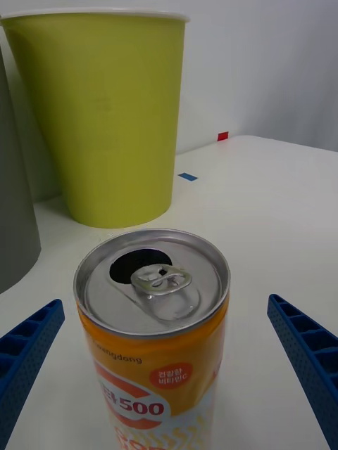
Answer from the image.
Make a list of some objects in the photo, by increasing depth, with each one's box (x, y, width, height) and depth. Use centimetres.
- orange soda can: [74, 229, 156, 221]; 8.5 cm
- yellow-green paper cup: [1, 8, 186, 220]; 26.4 cm
- blue tape piece: [178, 172, 20, 9]; 51.2 cm
- red tape piece: [218, 131, 11, 10]; 69.2 cm

